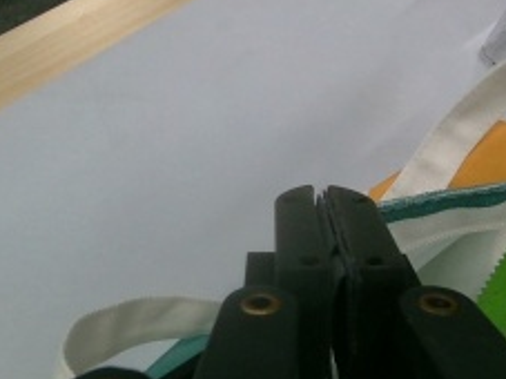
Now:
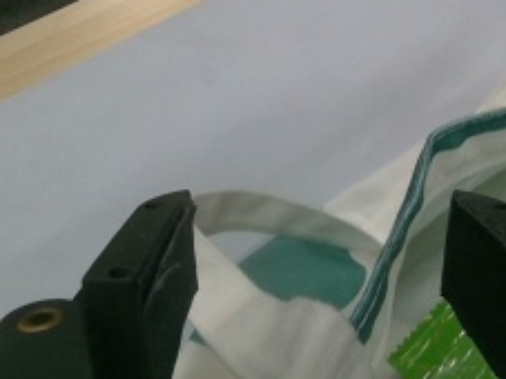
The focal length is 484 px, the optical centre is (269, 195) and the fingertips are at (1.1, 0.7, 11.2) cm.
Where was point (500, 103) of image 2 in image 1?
[428, 161]
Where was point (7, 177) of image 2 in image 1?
out of view
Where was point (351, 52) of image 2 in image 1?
[271, 96]
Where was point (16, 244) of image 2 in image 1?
out of view
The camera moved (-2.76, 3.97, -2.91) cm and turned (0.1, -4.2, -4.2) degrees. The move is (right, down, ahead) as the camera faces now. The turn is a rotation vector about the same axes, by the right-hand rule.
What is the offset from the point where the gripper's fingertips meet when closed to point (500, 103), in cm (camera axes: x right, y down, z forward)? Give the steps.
Same point in image 1: (428, 161)
Lens distortion: small
Corrected for the turn = (428, 161) rotated by (-0.1, 4.2, 4.2) degrees = (470, 174)
Parallax in y = 174 - 103 = 71 px
Pixels from centre = 174 - 195 = -21 px
Depth = (focal length · move down - pixels from centre · move ahead) / parallax = (484 · 3.97 - (-21) · (-2.91)) / 71 = (1921.48 - 61.11) / 71 = 1860.37 / 71 = 26.2 cm
Right of the camera = (x - centre x) · depth / focal length = (500 - 269) · 26.2 / 484 = 12.5 cm
Down from the camera = (y - centre y) · depth / focal length = (103 - 195) · 26.2 / 484 = -5.0 cm
From the fingertips = (right, down, depth) - fingertips = (12.5, -5.0, 26.2) - (1.1, 0.7, 11.2) = (11.4, -5.7, 15.0) cm
If I closed now, would that point be between the fingertips? no
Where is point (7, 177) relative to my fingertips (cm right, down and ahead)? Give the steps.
Same point in image 1: out of view, so can't triangulate
Depth by eye ≈ 29.1 cm
Right of the camera = (x - centre x) · depth / focal length = (7 - 269) · 29.1 / 484 = -15.8 cm
Down from the camera = (y - centre y) · depth / focal length = (177 - 195) · 29.1 / 484 = -1.1 cm
From the fingertips = (right, down, depth) - fingertips = (-15.8, -1.1, 29.1) - (1.1, 0.7, 11.2) = (-16.9, -1.8, 17.9) cm
If I closed now, would that point be between the fingertips? no
